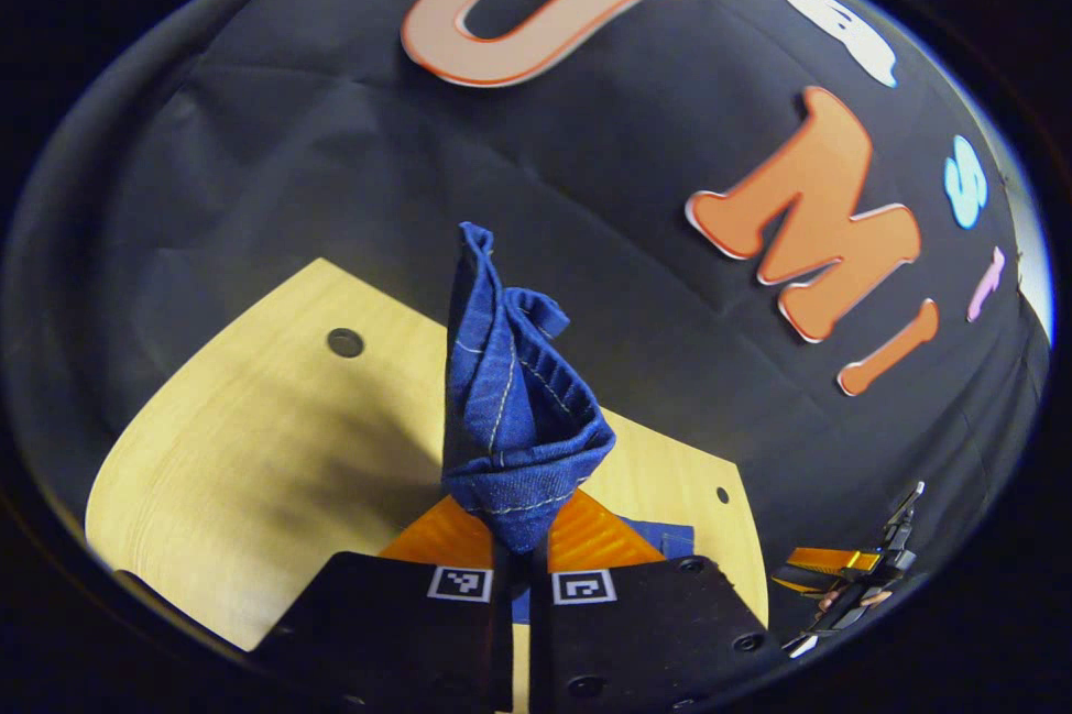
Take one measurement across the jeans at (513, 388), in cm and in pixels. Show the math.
Physical size ≈ 4.2 cm
Edge pixels: (446, 386), (591, 392)
Size in pixels = √((591 - 446)² + (392 - 386)²) = 145 px
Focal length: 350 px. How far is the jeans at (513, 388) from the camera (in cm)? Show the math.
Depth = focal length · physical size / size in pixels = 350 · 4.2 / 145 = 10.1 cm
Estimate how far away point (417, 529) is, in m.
0.093
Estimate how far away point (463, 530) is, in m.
0.095
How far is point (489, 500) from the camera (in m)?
0.087
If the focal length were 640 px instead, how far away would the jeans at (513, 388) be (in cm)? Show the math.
Depth = focal length · physical size / size in pixels = 640 · 4.2 / 145 = 18.5 cm
